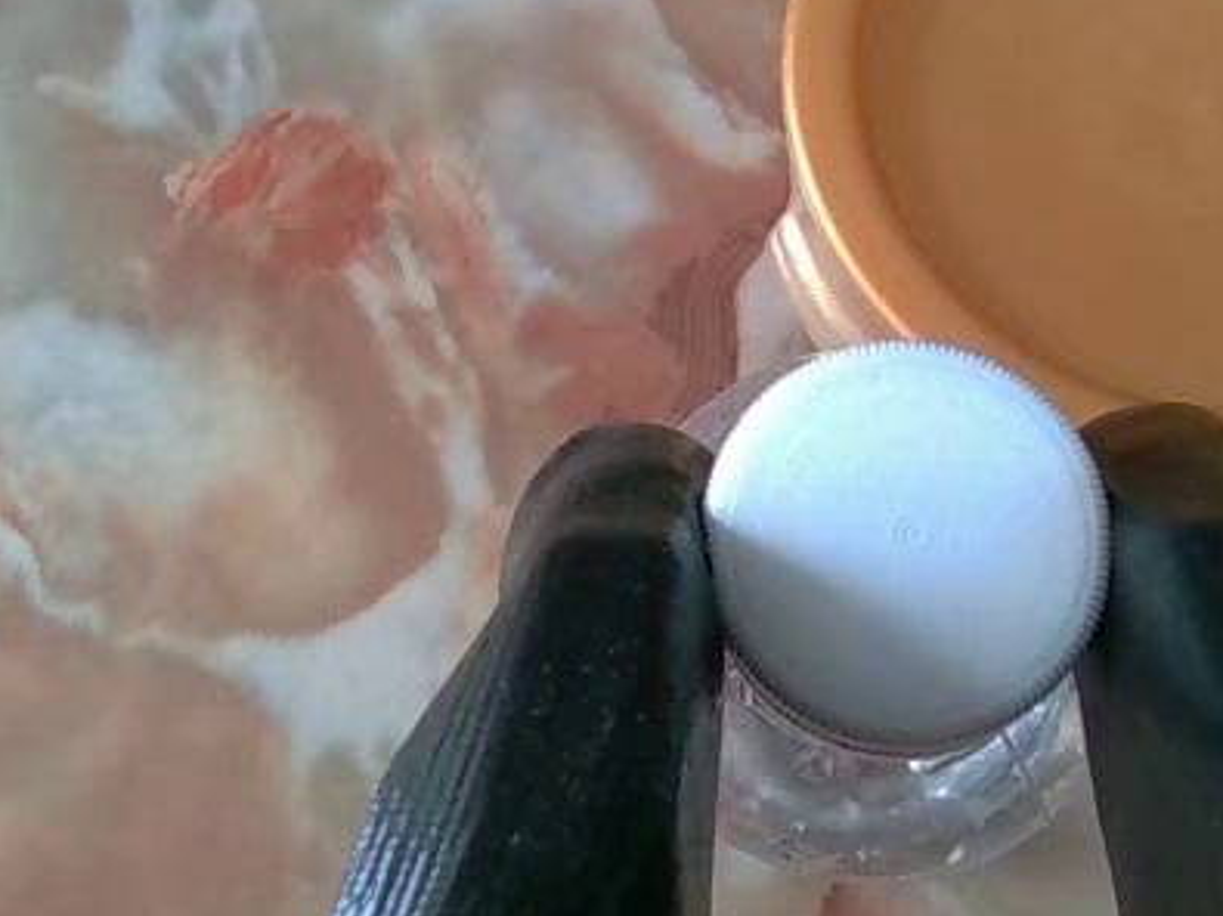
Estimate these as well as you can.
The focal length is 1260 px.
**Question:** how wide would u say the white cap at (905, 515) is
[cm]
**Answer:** Probably around 2.6 cm.

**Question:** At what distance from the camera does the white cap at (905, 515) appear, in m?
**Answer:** The depth is 0.082 m.

